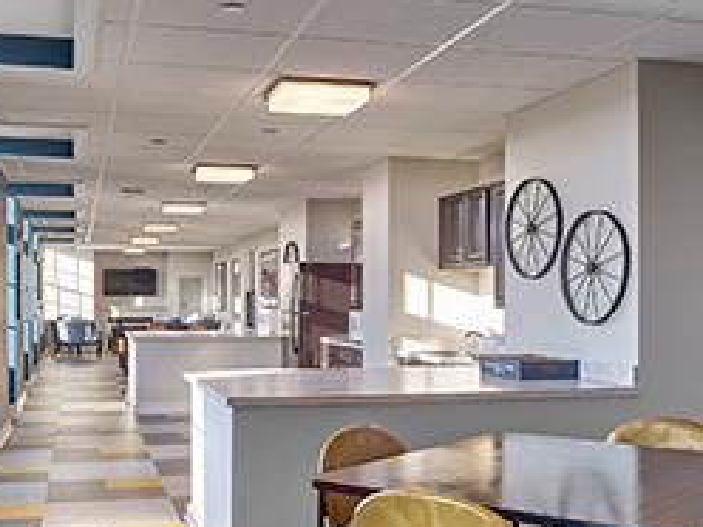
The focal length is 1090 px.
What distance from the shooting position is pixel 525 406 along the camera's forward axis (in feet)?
16.6

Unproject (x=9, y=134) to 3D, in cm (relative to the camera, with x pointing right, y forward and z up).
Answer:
(-239, 843, 88)

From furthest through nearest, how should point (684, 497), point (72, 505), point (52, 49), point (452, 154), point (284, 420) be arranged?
1. point (452, 154)
2. point (72, 505)
3. point (52, 49)
4. point (284, 420)
5. point (684, 497)

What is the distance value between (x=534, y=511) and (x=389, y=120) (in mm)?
4663

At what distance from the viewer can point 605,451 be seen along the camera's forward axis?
3679mm

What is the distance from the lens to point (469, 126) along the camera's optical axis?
281 inches

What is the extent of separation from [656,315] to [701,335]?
0.27 meters

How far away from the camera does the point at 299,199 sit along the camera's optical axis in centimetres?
1201

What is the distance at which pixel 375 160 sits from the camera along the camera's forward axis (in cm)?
891

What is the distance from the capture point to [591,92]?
18.6 feet

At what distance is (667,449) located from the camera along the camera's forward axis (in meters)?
3.75

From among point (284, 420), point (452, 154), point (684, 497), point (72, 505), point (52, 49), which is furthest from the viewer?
point (452, 154)

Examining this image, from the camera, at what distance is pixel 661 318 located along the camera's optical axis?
5.15 meters

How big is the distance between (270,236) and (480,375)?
11.9 meters

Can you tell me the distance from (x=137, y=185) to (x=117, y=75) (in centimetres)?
529

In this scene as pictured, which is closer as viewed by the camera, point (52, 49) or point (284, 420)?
point (284, 420)

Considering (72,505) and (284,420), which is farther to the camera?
(72,505)

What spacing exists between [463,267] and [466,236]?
326 millimetres

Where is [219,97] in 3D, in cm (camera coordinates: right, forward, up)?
(-70, 638, 89)

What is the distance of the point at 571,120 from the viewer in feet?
19.3

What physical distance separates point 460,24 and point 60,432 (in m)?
7.29

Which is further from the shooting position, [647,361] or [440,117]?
[440,117]

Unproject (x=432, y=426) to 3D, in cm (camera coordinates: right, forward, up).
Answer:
(37, 491, -74)
